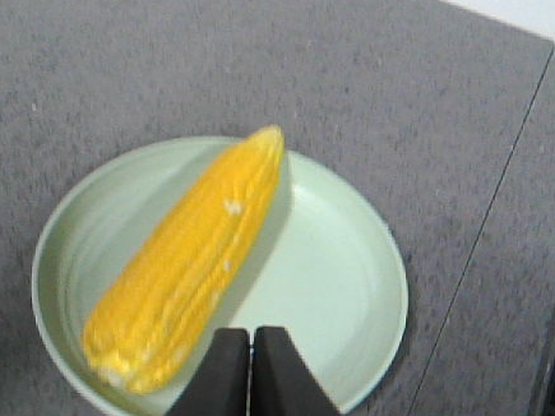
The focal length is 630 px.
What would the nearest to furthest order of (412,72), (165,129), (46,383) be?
(46,383), (165,129), (412,72)

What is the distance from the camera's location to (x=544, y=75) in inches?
21.29

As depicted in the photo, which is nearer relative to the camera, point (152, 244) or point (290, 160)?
point (152, 244)

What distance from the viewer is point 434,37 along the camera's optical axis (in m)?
0.56

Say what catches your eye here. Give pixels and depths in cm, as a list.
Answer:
- green plate (343, 262): 36.7 cm
- cob (188, 259): 30.7 cm

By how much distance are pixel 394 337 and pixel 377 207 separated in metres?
0.11

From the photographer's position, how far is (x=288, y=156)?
0.40 metres

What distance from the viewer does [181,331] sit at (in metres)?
0.29

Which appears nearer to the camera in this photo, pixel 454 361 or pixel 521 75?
pixel 454 361

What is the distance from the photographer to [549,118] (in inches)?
19.80

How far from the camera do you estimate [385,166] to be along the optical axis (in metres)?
0.44

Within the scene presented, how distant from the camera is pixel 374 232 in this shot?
368 mm

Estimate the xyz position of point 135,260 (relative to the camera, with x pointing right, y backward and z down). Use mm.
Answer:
(-69, -305, 26)

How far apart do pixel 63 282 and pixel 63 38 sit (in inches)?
9.25

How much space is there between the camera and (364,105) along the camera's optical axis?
0.48 meters

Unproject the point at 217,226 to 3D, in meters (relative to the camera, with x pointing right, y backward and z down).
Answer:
(-0.030, -0.323, 0.010)

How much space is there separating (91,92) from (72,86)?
0.01 metres

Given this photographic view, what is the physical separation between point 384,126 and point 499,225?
0.11 m
